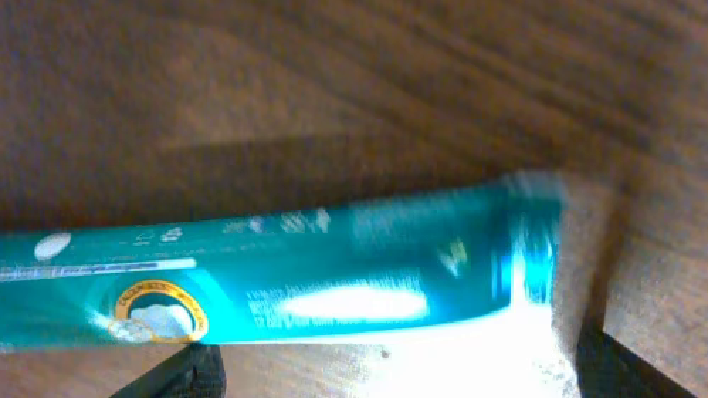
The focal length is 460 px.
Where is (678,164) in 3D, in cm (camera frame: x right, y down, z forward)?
(5.8, -0.6, 7.7)

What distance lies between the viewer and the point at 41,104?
0.092 metres

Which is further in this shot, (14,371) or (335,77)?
(14,371)

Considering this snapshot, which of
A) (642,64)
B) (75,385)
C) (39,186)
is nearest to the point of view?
(642,64)

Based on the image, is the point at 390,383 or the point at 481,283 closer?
the point at 481,283

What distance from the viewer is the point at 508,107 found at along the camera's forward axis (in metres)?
0.078

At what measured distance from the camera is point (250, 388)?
11.3 cm

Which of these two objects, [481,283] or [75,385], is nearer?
[481,283]

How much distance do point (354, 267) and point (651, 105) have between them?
58 mm

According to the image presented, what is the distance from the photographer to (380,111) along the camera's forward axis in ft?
0.269

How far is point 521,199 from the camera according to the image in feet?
0.260

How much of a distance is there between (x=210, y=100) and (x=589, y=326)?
88mm

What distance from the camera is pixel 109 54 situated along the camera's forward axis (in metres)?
0.086

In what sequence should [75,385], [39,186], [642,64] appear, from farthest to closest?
[75,385]
[39,186]
[642,64]

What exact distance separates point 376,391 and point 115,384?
6.6 centimetres

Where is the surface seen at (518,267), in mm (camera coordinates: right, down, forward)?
(28, 12, 77)

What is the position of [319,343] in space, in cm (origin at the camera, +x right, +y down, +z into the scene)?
(-0.7, 3.2, 10.5)

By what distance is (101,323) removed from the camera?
0.289 feet

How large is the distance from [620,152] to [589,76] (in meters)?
0.015

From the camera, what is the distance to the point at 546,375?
0.099 m

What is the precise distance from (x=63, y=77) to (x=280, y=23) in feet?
0.142

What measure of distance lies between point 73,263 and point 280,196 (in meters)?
0.039

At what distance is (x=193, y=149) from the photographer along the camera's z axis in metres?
0.091
